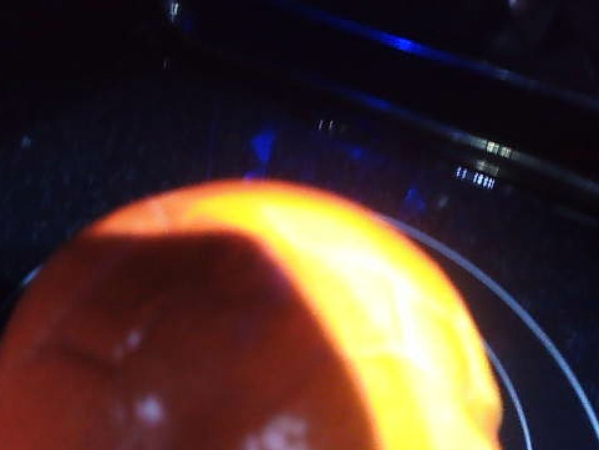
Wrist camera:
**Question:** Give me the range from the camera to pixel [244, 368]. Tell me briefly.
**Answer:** I'd estimate 6.5 centimetres.

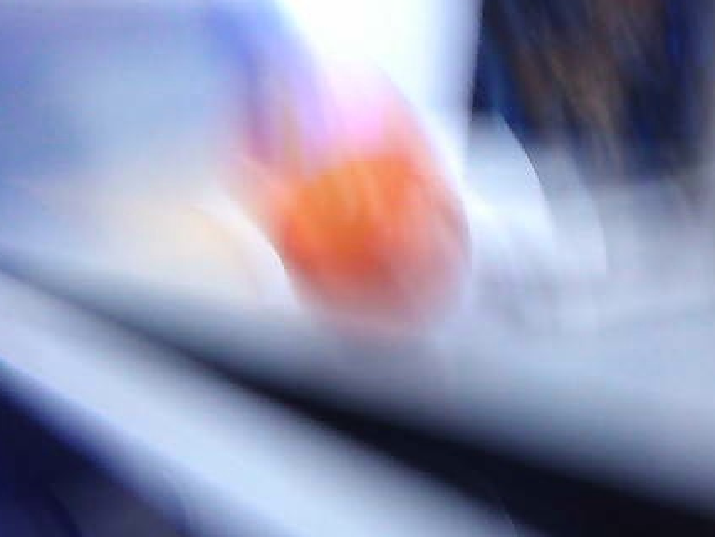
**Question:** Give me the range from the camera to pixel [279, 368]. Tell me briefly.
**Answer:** I'd estimate 28.9 centimetres.

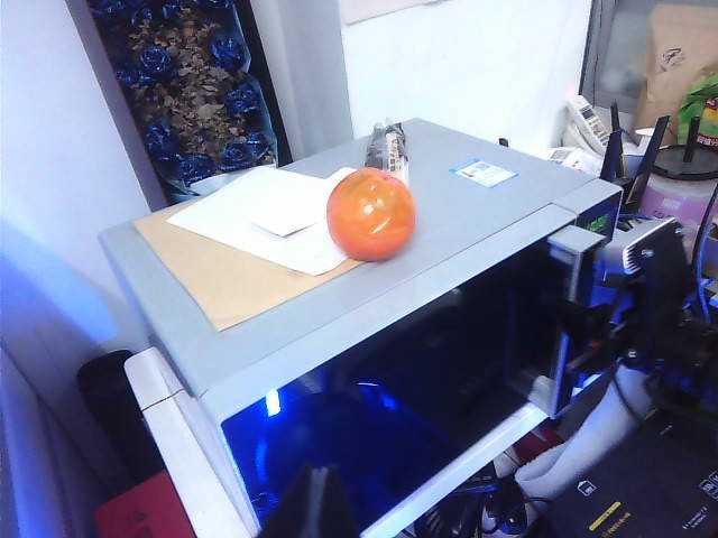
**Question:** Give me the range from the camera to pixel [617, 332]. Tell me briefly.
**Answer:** I'd estimate 43.5 centimetres.

